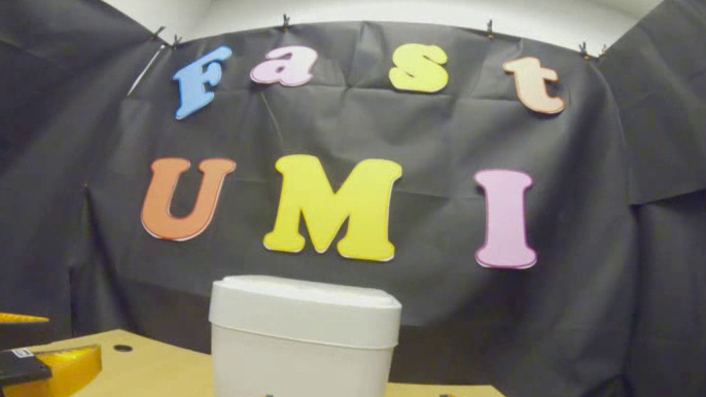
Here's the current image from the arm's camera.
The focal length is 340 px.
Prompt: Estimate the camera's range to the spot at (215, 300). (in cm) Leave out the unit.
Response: 30

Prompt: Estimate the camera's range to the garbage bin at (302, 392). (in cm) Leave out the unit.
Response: 27

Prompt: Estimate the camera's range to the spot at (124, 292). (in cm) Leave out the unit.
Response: 81

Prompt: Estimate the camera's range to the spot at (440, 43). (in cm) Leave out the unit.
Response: 103

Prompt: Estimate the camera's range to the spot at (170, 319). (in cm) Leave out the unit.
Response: 79

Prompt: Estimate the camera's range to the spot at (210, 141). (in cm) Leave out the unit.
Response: 98

